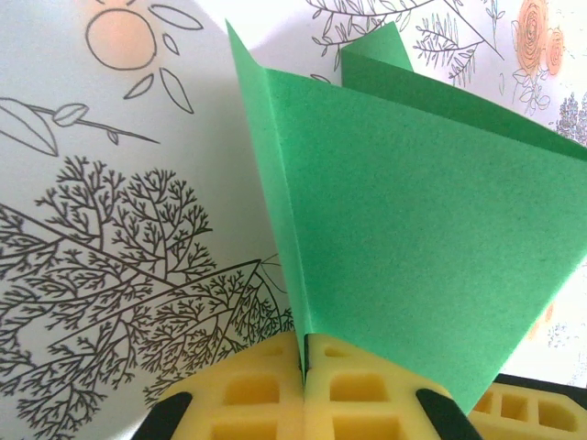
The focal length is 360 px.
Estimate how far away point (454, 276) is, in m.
0.09
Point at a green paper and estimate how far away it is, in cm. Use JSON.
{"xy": [428, 208], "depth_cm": 8.1}
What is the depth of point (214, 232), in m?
0.09
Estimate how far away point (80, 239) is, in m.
0.07
